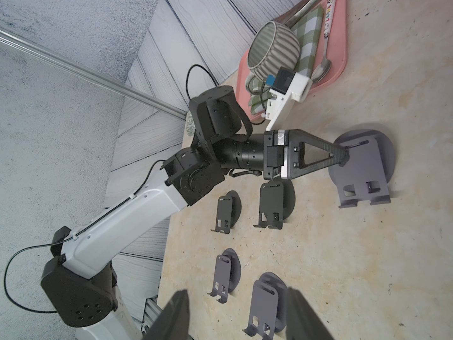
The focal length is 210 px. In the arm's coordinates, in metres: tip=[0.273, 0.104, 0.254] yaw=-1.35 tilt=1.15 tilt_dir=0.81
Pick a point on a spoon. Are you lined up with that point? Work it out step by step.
Spoon: at (321, 70)
Spot straight below the gripper: (409, 281)
Gap right in the picture ≈ -0.046 m
Gap up in the picture ≈ 0.316 m
Picture right, in the arm's axes = (cos(yaw), sin(yaw)) = (cos(-1.35), sin(-1.35)) = (0.219, -0.976)
Picture up, in the arm's axes = (-sin(yaw), cos(yaw)) = (0.976, 0.219)
Move = gap right · picture right + gap up · picture up = -0.046 · (0.219, -0.976) + 0.316 · (0.976, 0.219) = (0.298, 0.114) m
Goal = tip + move = (0.273, 0.104) + (0.298, 0.114) = (0.571, 0.218) m
Length of the move = √(0.298² + 0.114²) = 0.319 m
Lined up (within 0.02 m)? 0.319 ≥ 0.02, so no
